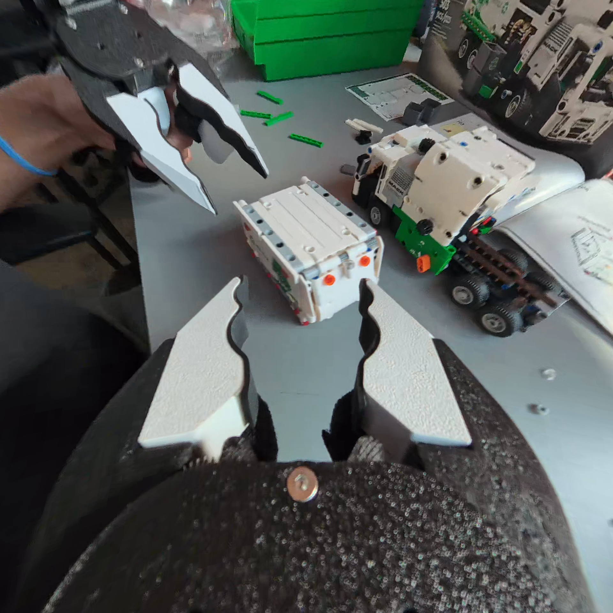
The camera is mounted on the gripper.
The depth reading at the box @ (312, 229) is 19.5 centimetres.
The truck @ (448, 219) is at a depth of 20.1 centimetres.
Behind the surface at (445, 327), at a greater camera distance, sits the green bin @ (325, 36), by 18.2 centimetres.
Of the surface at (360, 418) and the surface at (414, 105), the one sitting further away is the surface at (414, 105).
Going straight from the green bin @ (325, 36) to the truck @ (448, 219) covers 42.4 centimetres.
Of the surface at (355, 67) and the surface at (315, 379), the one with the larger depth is the surface at (355, 67).
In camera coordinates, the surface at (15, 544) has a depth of 16.0 centimetres.
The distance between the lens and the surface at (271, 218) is 20.4 centimetres.
